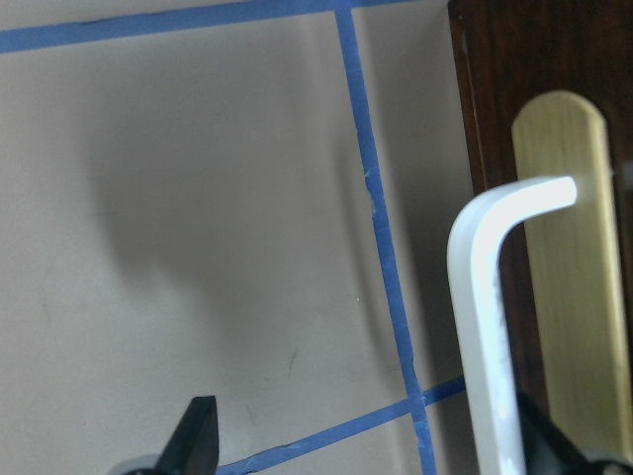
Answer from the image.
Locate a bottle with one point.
Not found

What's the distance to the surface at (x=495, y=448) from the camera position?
145 mm

